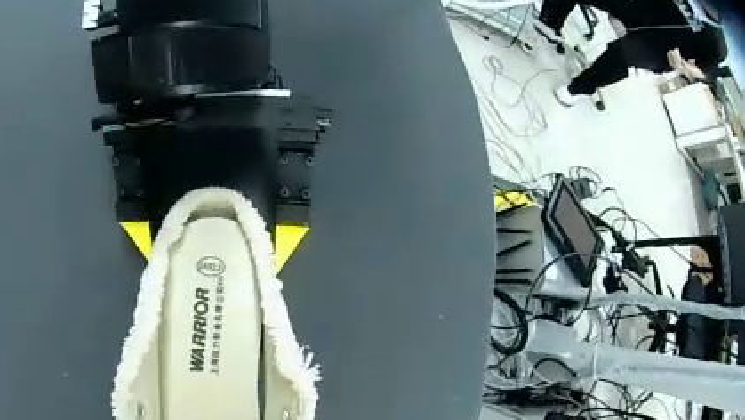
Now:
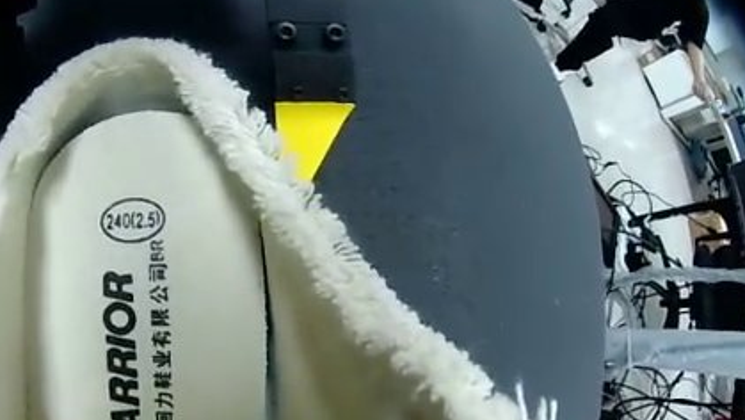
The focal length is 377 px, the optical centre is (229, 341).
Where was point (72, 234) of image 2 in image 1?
[183, 270]
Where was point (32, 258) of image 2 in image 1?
[168, 279]
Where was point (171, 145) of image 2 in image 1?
[230, 235]
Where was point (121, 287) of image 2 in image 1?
[203, 294]
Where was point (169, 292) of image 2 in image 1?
[224, 298]
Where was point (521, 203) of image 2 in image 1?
[418, 254]
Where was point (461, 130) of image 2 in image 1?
[383, 211]
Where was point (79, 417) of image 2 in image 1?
[183, 344]
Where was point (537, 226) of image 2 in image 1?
[428, 268]
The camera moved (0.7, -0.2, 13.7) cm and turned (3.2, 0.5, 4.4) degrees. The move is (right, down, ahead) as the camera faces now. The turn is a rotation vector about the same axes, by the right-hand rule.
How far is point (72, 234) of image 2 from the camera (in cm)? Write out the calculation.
In image 1: (183, 270)
Lens distortion: too large to triangulate
Depth ~ 7.9 cm
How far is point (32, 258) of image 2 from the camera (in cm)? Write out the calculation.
In image 1: (168, 279)
Lens distortion: too large to triangulate
Depth ~ 7.8 cm
